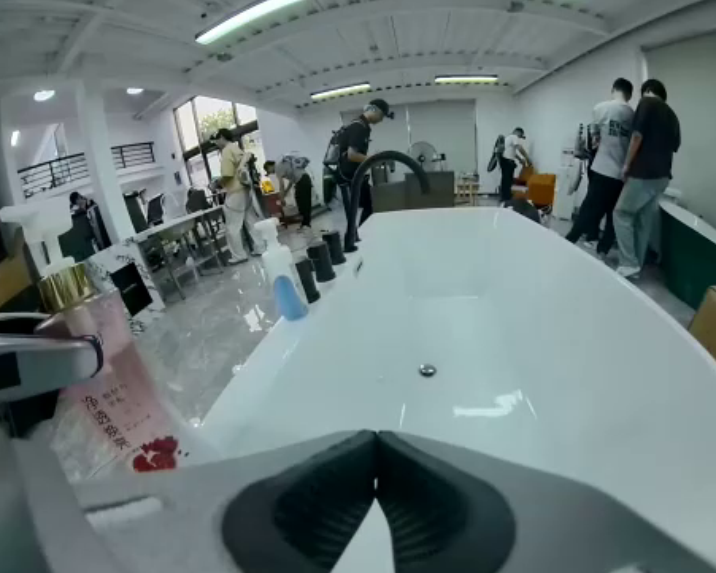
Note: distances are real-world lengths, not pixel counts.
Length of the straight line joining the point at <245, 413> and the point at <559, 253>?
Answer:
Best guess: 907 millimeters.
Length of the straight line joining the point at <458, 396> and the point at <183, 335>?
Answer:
Best guess: 1995 millimeters.
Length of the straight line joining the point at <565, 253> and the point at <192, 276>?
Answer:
Best guess: 3924 millimeters.
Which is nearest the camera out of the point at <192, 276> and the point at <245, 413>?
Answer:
The closer one is the point at <245, 413>.
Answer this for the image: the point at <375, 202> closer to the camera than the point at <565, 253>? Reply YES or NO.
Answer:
NO.
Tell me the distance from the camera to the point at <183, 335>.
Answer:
It's 1687 millimeters away.
